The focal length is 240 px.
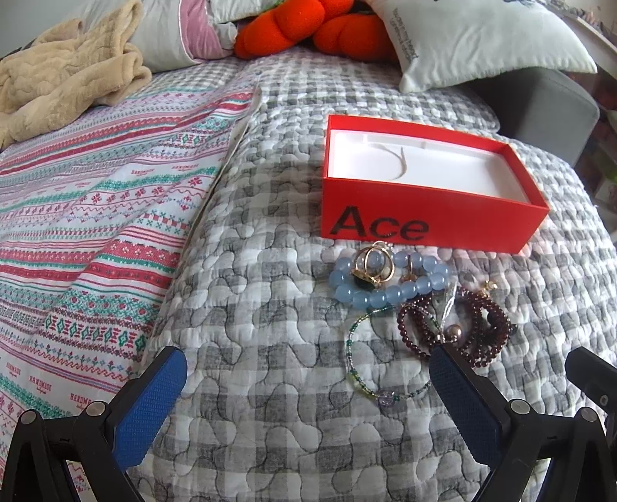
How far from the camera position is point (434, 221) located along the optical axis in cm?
18.9

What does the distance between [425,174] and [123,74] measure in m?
0.65

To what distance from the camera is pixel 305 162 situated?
27.3cm

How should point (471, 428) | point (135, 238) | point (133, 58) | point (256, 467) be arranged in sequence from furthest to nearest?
point (133, 58)
point (135, 238)
point (256, 467)
point (471, 428)

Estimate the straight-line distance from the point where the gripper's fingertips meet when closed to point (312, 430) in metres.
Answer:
0.06

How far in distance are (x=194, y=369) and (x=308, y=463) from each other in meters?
0.09

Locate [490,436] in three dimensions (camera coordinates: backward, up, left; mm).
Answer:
(-58, -51, -52)

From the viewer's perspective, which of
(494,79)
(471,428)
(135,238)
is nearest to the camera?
(471,428)

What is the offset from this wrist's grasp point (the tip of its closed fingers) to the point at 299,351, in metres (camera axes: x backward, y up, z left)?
(-0.033, -0.020, 0.006)

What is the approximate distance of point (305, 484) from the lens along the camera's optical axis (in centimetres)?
11.6

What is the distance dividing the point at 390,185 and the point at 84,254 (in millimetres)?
351

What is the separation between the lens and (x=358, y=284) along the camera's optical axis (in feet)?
0.61

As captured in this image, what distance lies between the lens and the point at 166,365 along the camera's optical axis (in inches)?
3.67

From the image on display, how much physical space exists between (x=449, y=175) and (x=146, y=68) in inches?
31.73

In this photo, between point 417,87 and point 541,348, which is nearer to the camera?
point 541,348

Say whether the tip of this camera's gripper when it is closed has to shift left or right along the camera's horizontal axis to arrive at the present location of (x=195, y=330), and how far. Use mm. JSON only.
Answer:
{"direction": "left", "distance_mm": 76}

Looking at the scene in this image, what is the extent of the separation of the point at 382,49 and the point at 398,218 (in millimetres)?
523

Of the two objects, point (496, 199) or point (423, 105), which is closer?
point (496, 199)

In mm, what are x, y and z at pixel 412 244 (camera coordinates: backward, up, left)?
(-213, 12, -81)

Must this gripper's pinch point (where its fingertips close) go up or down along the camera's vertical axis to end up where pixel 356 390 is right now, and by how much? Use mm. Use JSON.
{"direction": "down", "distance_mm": 39}

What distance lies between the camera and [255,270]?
200 mm

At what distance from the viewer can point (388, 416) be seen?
0.14 meters

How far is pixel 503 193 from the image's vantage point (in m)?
0.20

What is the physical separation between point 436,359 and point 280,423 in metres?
0.09

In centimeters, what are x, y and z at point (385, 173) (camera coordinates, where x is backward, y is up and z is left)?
(-21.0, 6.7, -5.9)

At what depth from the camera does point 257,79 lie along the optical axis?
0.44 meters

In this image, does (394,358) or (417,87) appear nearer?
(394,358)
